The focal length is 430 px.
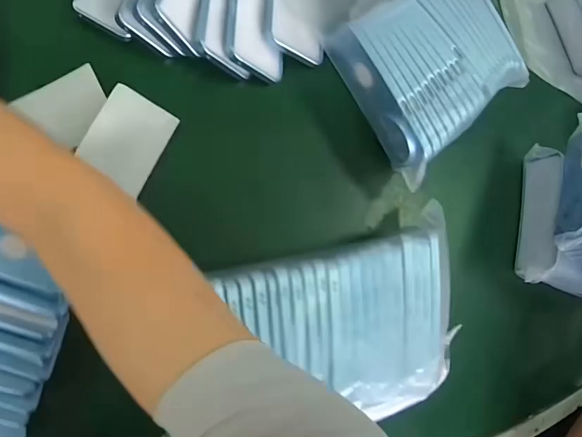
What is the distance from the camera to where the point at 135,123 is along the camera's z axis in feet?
1.209

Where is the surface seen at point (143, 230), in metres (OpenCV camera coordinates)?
(-0.081, 0.007, 0.229)

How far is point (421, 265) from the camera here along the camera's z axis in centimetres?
41.4

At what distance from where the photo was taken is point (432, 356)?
0.403 m

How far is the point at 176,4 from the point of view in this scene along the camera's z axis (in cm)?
36.3

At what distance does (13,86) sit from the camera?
1.202 feet

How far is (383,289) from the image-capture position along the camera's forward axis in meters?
0.395

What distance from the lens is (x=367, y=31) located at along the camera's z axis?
1.384ft

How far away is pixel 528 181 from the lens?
23.36 inches

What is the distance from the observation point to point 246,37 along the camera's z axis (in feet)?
1.347
